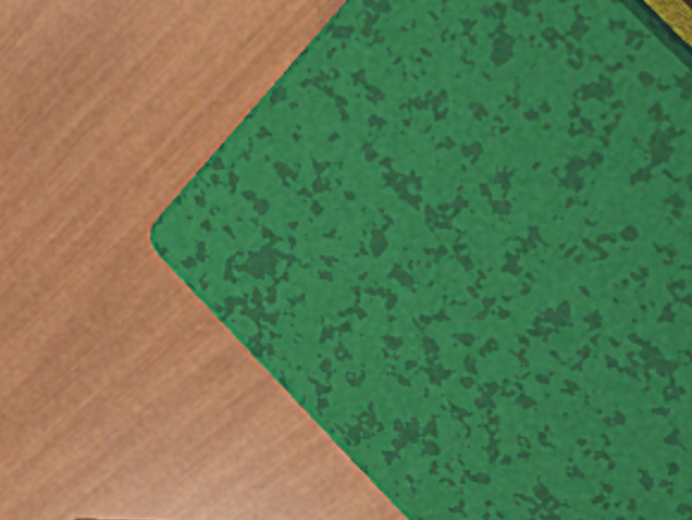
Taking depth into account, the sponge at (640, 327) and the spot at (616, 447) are 1.6 centimetres apart.
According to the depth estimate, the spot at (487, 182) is 13.4 centimetres from the camera.
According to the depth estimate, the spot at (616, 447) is 13.9 centimetres from the camera.
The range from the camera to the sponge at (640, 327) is 13.3 centimetres.
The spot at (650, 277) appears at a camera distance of 13.1 centimetres.
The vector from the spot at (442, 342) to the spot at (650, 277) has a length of 2.7 centimetres.
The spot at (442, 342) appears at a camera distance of 14.3 centimetres.
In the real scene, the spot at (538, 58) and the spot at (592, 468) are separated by 5.0 centimetres, point to point.
